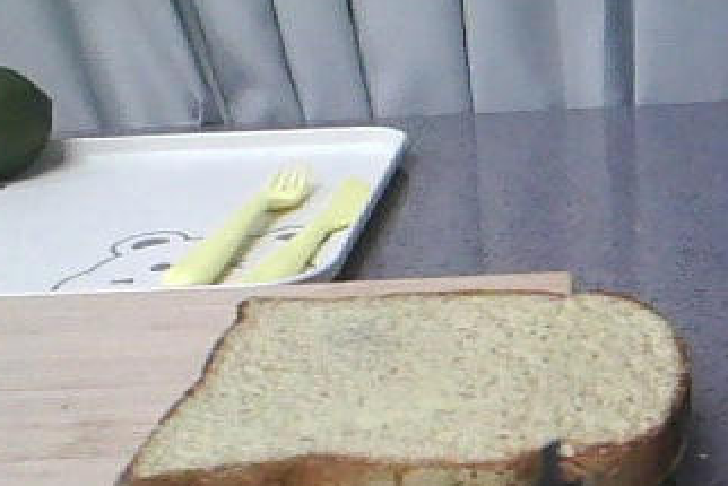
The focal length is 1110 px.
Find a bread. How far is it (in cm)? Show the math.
Position in the image: (340, 412)
Edges: (160, 423), (689, 402)
Apparent span = √((689 − 160)² + (423 − 402)²) = 529 px
True span ≈ 14.0 cm
Depth = focal length × true span ÷ apparent span = 1110 × 14.0 ÷ 529 = 29.4 cm
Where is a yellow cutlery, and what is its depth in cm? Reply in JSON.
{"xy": [290, 186], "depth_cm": 59.6}
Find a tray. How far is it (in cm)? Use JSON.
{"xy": [109, 209], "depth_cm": 60.0}
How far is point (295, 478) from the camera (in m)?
0.27
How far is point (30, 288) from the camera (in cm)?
49.0
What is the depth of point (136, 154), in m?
0.70
